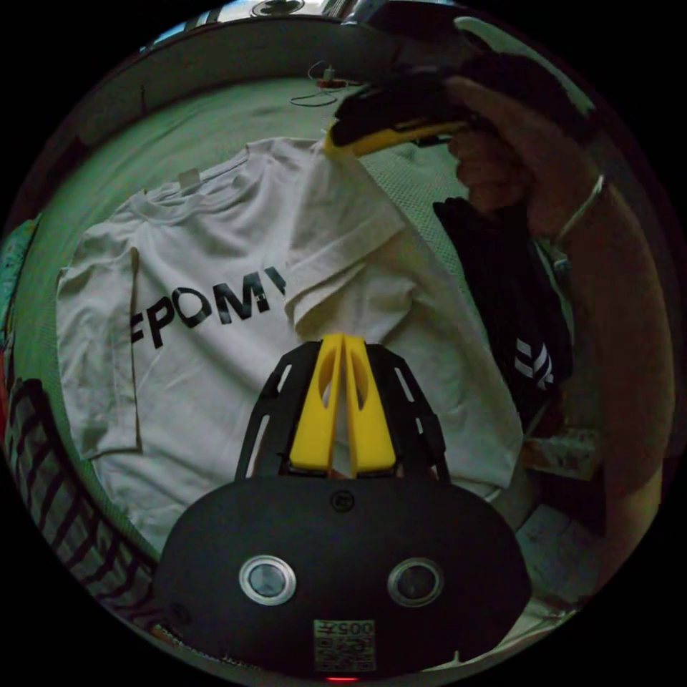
pixel (234, 403) camera range (millimetres)	203
pixel (237, 209) camera range (millimetres)	224
pixel (454, 228) camera range (millimetres)	293
pixel (429, 200) camera range (millimetres)	331
pixel (228, 416) camera range (millimetres)	199
pixel (520, 363) camera range (millimetres)	265
pixel (519, 344) depth estimate (millimetres)	261
pixel (520, 363) to pixel (237, 209) dist (millimetres)	505
